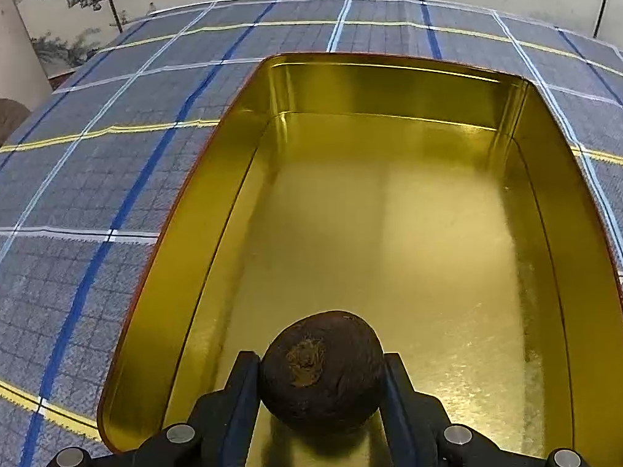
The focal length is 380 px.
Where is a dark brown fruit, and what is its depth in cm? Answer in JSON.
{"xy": [320, 381], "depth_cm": 10.2}
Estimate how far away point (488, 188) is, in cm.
20.6
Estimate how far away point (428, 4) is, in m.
0.415
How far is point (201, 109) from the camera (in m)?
0.275
